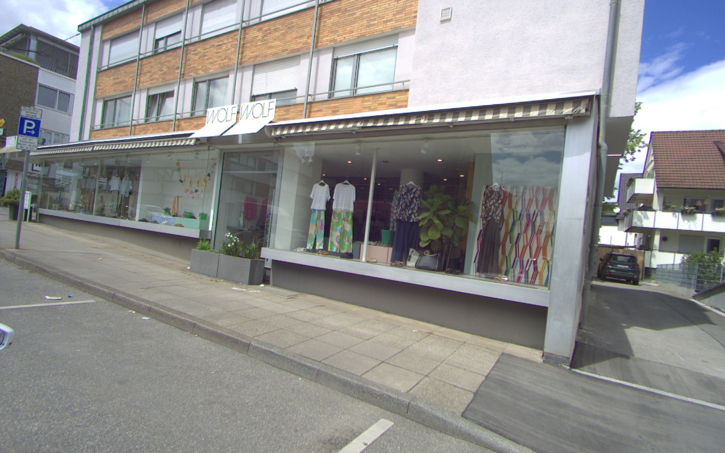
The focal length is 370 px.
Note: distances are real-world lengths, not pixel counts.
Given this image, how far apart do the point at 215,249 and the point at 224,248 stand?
1.29m

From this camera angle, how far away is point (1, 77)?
27.5 metres

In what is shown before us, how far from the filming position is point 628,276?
20.7 m

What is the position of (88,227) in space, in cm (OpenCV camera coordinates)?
(-958, -31, 1296)

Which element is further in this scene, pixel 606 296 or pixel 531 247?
pixel 606 296

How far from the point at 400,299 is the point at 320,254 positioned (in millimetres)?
2116

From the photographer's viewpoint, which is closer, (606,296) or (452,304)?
(452,304)

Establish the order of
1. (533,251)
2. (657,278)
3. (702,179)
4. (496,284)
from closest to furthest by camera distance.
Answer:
(496,284) < (533,251) < (657,278) < (702,179)

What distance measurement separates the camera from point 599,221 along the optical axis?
6.70 m

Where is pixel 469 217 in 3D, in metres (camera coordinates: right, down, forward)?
(1.92, -0.33, 6.78)

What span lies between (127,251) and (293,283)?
6288 millimetres

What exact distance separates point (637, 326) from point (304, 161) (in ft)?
25.8

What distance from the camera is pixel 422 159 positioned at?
300 inches

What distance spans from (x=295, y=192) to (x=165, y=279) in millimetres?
3107

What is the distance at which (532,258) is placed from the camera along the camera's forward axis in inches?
239

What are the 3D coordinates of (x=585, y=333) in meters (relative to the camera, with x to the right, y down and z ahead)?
(3.86, 1.62, 6.51)

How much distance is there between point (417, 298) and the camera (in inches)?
245

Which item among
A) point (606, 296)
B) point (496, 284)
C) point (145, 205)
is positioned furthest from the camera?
point (606, 296)

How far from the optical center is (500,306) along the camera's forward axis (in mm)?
5522

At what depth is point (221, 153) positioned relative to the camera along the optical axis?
926 cm

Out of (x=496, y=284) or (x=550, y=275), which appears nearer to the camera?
(x=496, y=284)

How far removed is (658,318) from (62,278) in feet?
43.4

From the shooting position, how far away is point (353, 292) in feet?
22.5
